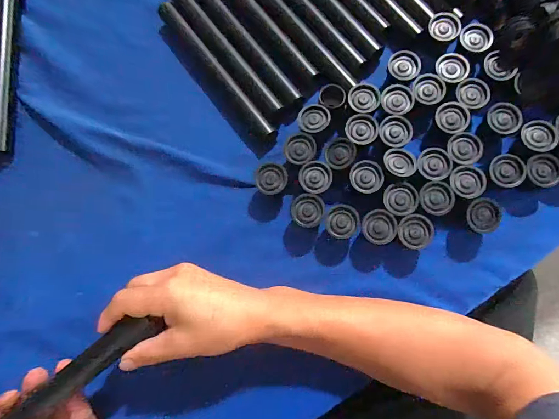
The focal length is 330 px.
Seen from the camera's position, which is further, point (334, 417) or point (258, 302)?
point (334, 417)

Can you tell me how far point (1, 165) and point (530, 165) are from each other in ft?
1.956

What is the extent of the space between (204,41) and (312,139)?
7.26 inches

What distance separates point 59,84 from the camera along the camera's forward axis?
17.11 inches

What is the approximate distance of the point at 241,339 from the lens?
0.290m

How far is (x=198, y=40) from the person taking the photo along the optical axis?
1.344 ft

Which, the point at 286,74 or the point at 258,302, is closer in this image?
the point at 258,302

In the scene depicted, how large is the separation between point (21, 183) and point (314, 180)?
35.1 cm

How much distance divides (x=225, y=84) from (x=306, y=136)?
119 mm

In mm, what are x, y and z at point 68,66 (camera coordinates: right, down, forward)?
(-262, -180, 441)

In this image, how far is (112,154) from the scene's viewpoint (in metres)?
0.408

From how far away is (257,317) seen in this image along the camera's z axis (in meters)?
0.290

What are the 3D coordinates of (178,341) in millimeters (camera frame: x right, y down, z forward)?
(-82, 109, 282)

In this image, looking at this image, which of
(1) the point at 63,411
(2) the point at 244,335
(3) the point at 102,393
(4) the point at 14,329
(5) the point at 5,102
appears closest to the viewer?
(2) the point at 244,335

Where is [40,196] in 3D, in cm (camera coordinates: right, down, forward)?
(-28.1, -1.6, 42.1)

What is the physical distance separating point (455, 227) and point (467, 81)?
159 millimetres

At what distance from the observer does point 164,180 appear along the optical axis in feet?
1.328

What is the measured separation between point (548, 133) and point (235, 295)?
352mm

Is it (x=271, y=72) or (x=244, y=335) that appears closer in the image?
(x=244, y=335)

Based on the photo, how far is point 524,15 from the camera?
32.7cm

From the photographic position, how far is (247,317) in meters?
0.289

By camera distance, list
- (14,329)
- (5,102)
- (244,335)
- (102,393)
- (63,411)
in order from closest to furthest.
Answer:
(244,335), (63,411), (102,393), (14,329), (5,102)

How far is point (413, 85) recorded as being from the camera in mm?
350
